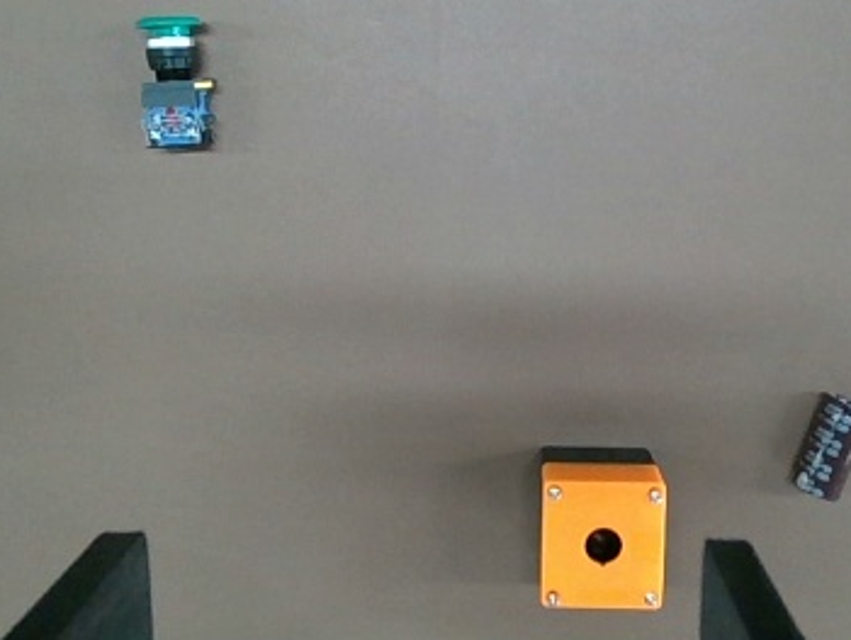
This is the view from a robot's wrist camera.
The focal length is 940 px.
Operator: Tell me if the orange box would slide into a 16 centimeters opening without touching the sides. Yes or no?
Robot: yes
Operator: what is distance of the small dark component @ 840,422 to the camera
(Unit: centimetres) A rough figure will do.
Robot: approximately 58 centimeters
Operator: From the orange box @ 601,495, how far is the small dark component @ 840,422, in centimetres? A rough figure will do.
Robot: approximately 16 centimeters
